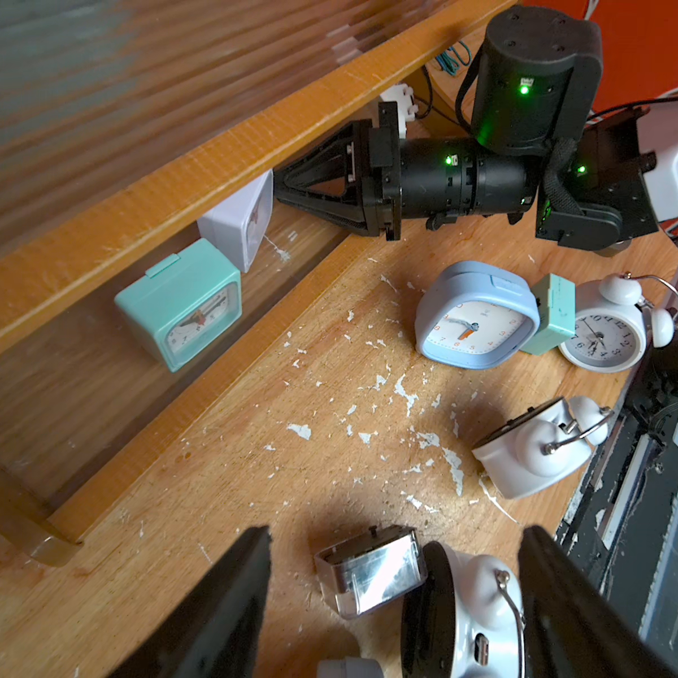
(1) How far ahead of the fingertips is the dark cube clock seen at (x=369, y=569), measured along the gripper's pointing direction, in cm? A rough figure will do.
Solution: about 8 centimeters
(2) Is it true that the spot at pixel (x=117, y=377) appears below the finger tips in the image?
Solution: no
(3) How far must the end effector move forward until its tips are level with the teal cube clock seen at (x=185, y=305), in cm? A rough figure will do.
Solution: about 13 centimeters
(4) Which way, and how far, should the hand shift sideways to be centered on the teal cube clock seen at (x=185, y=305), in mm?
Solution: 112 millimeters left
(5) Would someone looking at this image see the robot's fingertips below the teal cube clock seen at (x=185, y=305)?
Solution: yes
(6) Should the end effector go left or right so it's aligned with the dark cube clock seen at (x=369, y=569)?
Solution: left
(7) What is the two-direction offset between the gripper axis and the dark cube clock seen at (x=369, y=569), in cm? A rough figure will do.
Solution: 1 centimeter left and 13 centimeters down
